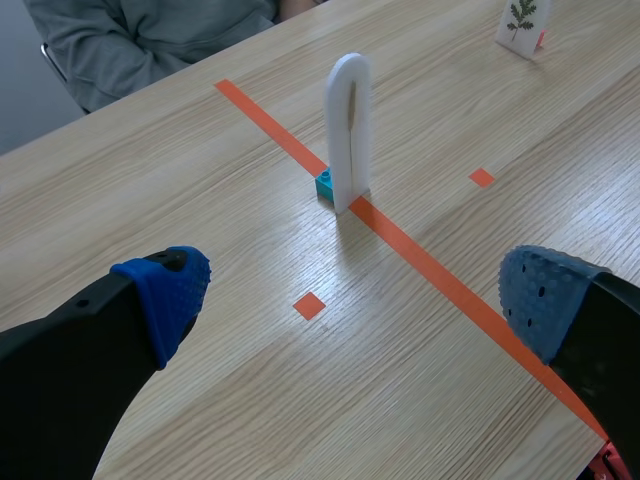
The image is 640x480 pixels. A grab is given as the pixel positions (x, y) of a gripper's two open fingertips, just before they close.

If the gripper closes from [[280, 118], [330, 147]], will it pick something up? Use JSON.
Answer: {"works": false, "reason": "misses"}

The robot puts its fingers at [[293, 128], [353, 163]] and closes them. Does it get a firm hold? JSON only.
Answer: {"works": false, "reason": "misses"}

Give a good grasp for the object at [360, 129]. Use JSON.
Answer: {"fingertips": [[294, 119], [396, 79]]}

